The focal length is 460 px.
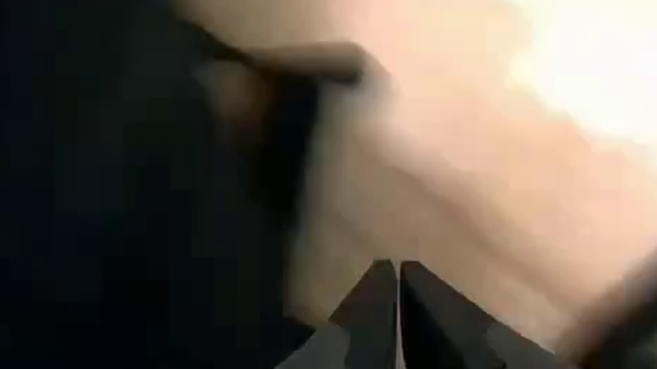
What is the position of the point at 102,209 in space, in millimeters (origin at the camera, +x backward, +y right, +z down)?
(-181, -86, 10)

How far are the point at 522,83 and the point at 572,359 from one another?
9.0 cm

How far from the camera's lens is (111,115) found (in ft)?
0.60

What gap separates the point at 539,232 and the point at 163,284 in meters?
0.14

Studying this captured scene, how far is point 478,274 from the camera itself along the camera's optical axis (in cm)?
15.1

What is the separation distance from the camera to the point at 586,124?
0.446ft

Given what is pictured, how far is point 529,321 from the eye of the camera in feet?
0.48

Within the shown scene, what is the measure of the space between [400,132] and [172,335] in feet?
0.38

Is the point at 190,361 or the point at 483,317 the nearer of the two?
the point at 483,317

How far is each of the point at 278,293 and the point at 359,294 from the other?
0.327 feet

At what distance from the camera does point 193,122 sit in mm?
184

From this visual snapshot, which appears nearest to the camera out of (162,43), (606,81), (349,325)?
(349,325)

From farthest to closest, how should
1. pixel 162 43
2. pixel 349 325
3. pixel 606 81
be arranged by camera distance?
pixel 162 43
pixel 606 81
pixel 349 325

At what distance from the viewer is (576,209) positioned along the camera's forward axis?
138 millimetres

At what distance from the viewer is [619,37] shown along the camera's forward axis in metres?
0.13

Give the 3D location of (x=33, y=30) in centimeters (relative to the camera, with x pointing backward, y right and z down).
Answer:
(-18.3, -11.3, -5.9)

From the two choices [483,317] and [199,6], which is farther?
[199,6]

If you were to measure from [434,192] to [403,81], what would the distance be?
0.130 ft

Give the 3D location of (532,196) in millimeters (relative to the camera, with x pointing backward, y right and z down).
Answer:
(-143, 65, 4)

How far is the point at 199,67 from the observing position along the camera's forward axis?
0.19 meters

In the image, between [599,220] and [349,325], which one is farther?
[599,220]

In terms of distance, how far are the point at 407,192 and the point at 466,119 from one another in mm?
31

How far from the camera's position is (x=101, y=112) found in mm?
183
